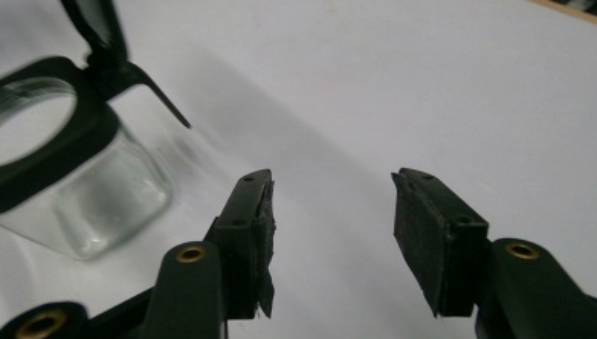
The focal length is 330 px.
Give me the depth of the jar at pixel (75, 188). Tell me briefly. Roughly 22.9cm.
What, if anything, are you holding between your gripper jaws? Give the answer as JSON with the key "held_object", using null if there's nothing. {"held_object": null}
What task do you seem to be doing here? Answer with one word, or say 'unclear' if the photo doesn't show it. Unclear
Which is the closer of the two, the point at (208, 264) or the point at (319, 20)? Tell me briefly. The point at (208, 264), I think.
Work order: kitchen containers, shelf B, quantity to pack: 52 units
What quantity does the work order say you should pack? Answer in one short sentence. The work order says to pack 52 units.
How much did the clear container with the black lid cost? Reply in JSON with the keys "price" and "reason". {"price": null, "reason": "The photo can't show what the container cost."}
